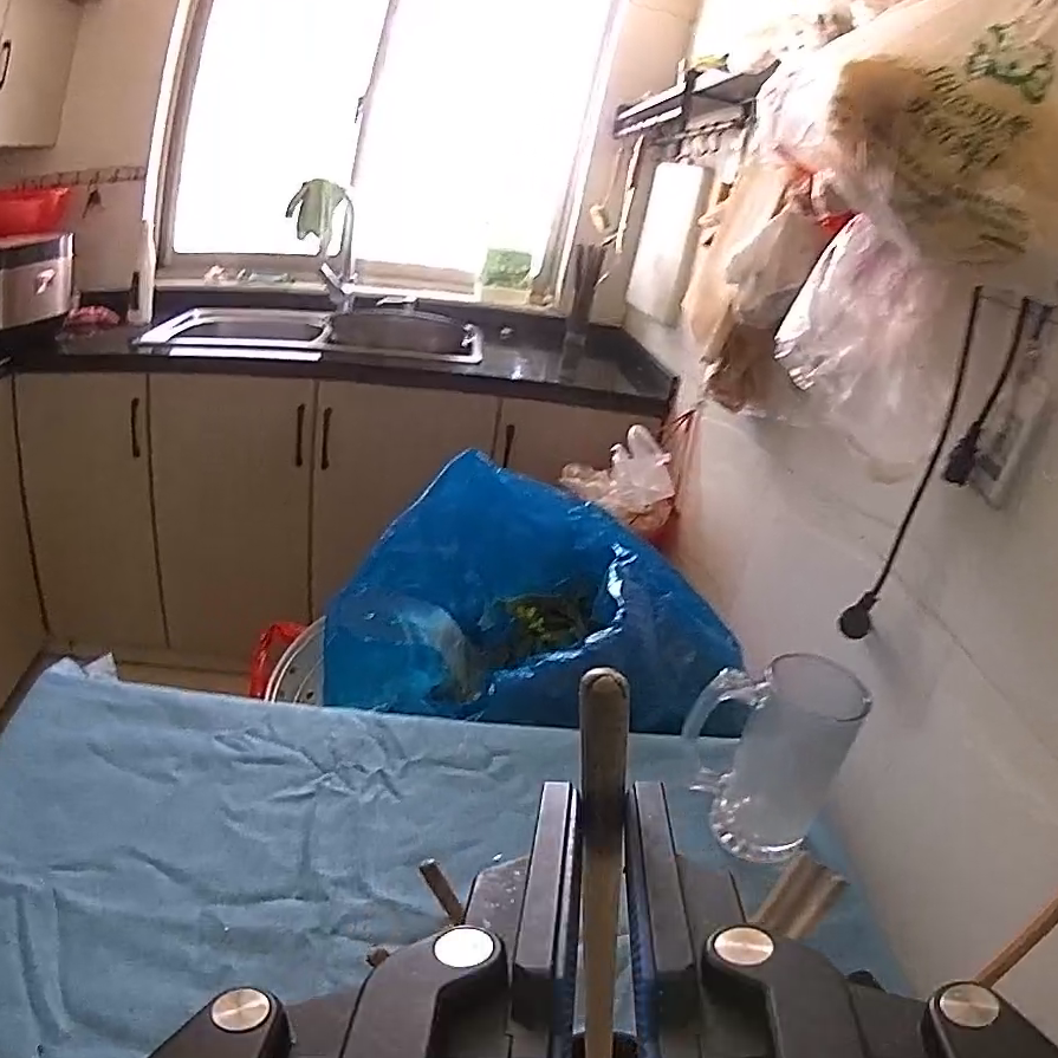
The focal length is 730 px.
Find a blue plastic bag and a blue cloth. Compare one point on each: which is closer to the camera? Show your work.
Blue plastic bag: at (422, 628), depth: about 79.5 cm
Blue cloth: at (147, 851), depth: about 40.9 cm
Depths: 40.9 < 79.5
Closer to the camera: blue cloth
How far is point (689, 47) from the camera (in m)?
1.45
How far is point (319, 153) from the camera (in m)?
1.55
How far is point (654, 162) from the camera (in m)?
1.49
